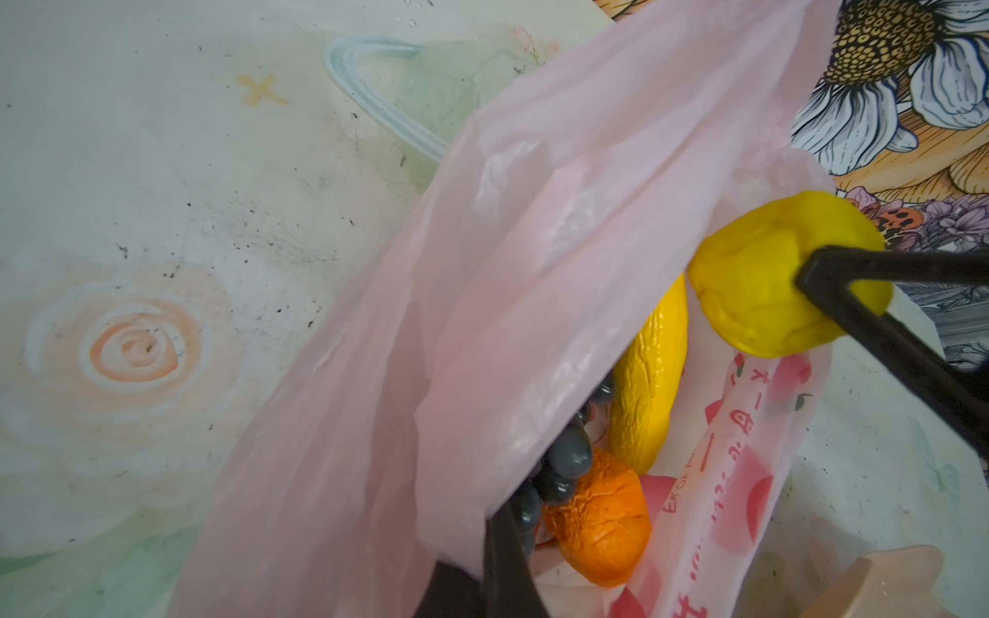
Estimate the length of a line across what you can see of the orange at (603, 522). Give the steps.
Physical size ≈ 4.6 cm
Edges: (569, 563), (639, 481)
Size in pixels = √((639 − 569)² + (563 − 481)²) = 108 px
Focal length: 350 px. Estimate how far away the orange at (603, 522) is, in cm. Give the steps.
Distance from the camera = focal length × physical size / size in pixels = 350 × 4.6 / 108 = 14.9 cm
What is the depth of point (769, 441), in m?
0.178
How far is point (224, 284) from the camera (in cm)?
15.4
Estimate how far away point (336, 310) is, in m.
0.170
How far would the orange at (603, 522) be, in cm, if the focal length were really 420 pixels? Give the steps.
Distance from the camera = focal length × physical size / size in pixels = 420 × 4.6 / 108 = 17.9 cm
